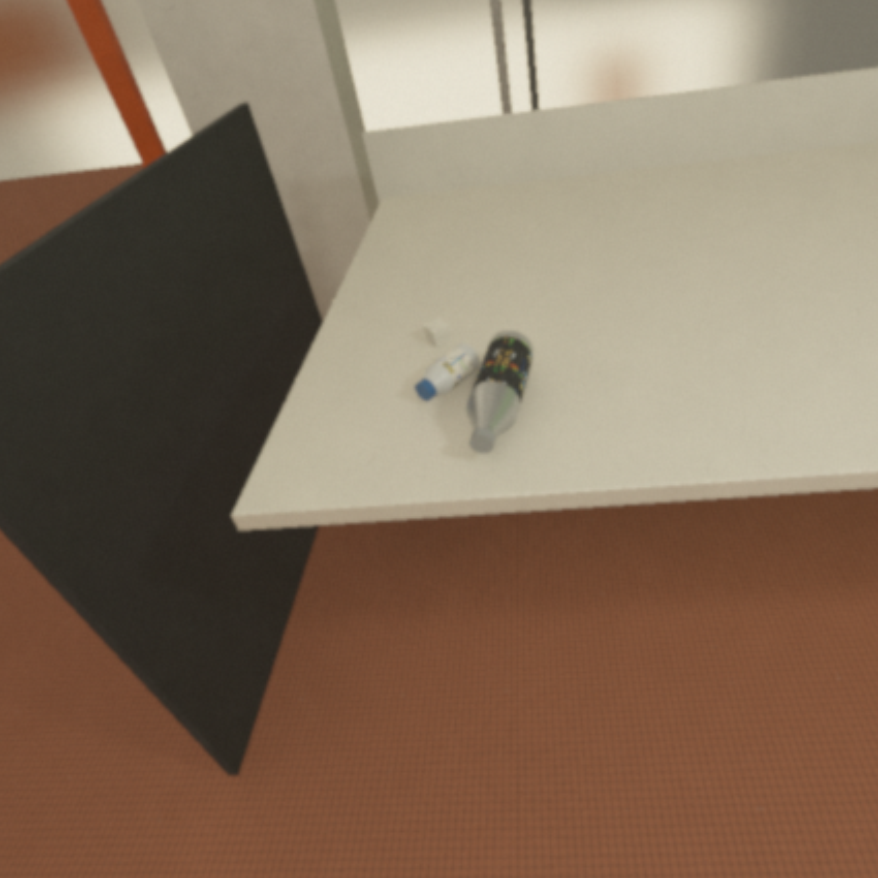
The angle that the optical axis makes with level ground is 40 deg.
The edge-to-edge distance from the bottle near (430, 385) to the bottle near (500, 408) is 0.5 inches.
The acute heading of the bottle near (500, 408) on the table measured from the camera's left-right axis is 75 deg.
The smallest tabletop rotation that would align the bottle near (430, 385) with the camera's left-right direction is 48 deg.
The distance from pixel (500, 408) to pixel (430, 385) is 5.2 inches.
